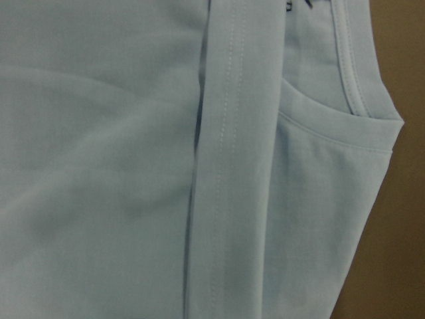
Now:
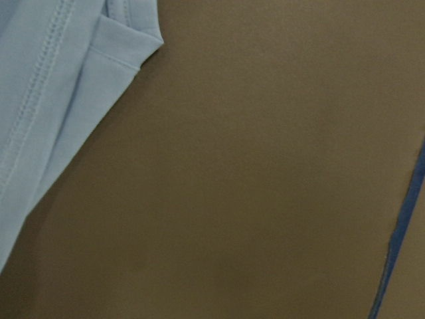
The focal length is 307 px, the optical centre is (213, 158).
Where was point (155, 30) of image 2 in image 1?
[394, 114]
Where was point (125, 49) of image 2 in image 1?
[378, 138]
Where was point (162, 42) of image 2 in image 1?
[403, 122]
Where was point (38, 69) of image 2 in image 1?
[318, 178]
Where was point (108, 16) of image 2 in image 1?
[352, 113]
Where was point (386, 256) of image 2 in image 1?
out of view
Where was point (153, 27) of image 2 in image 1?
[392, 112]
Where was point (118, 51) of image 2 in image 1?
[373, 142]
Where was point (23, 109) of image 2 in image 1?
[316, 216]
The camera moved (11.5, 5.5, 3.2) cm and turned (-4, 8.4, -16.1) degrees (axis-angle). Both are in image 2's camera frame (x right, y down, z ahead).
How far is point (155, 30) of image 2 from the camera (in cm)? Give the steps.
Same point in image 1: (394, 114)
Lens distortion: small
Corrected for the turn = (394, 114) rotated by (4, -8.4, 16.1) degrees = (347, 139)
Disparity in x = 347 - 155 = 192 px
Pixels from centre = 347 - 213 = 134 px
Depth = (focal length * move right - pixels from centre * move ahead) / disparity = (307 * 11.5 - 134 * 3.2) / 192 = (3530.5 - 428.8) / 192 = 3101.7 / 192 = 16.2 cm
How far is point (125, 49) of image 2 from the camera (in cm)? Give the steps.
Same point in image 1: (378, 138)
Lens distortion: small
Corrected for the turn = (378, 138) rotated by (4, -8.4, 16.1) degrees = (327, 156)
Disparity in x = 327 - 125 = 202 px
Pixels from centre = 327 - 213 = 114 px
Depth = (focal length * move right - pixels from centre * move ahead) / disparity = (307 * 11.5 - 114 * 3.2) / 202 = (3530.5 - 364.8) / 202 = 3165.7 / 202 = 15.7 cm
